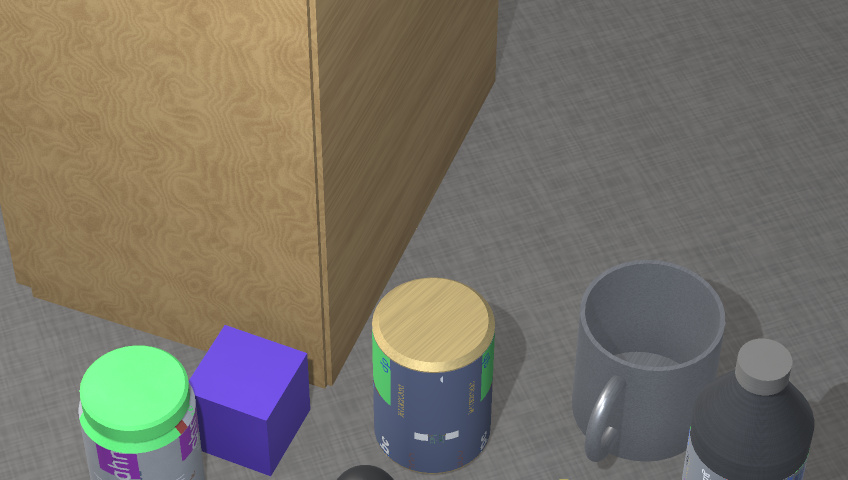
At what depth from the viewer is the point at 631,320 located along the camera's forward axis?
4.538 feet

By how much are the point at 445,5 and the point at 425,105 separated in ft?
0.23

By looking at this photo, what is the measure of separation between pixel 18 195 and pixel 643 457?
430 mm

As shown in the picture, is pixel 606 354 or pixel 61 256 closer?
pixel 606 354

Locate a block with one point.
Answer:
(250, 399)

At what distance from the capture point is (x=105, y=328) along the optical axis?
142.4cm

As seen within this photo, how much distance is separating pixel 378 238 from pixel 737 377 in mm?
302

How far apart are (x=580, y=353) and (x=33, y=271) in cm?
37.1

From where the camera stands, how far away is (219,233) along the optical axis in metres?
1.32

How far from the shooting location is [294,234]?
4.228 feet

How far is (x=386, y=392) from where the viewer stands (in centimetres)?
130.1

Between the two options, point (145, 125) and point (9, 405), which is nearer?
point (145, 125)

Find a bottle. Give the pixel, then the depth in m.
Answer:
(751,421), 1.194 m

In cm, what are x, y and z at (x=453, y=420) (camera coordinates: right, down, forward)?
(1.8, 11.0, 130.4)

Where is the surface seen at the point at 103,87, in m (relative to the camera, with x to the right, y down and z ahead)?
(-0.188, -0.089, 1.258)

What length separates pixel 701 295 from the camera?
4.396ft

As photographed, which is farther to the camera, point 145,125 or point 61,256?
point 61,256

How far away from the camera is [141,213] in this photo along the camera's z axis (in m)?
1.33

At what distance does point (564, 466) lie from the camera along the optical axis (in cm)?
135.1
